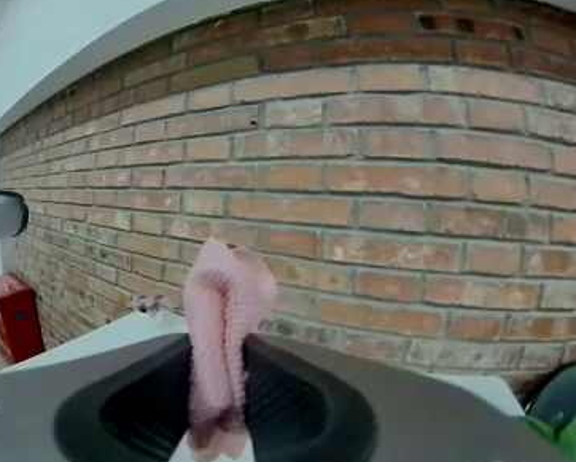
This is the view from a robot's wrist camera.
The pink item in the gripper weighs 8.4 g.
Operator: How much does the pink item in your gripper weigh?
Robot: 8.4 g
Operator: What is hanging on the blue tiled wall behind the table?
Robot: The wall isn't blue tile; it is made of reddish-brown brick, and nothing is clearly hanging on it.
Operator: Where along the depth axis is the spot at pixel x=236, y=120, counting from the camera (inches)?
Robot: 17.2
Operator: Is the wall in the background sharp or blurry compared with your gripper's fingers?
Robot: Sharp
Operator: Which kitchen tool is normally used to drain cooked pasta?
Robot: A colander
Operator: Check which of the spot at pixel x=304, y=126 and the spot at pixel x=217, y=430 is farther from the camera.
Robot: spot at pixel x=304, y=126
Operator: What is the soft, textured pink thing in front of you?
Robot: It looks like a piece of pink cloth.
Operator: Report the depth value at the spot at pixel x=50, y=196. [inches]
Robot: 25.0
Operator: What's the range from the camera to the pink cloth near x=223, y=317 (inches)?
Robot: 3.7
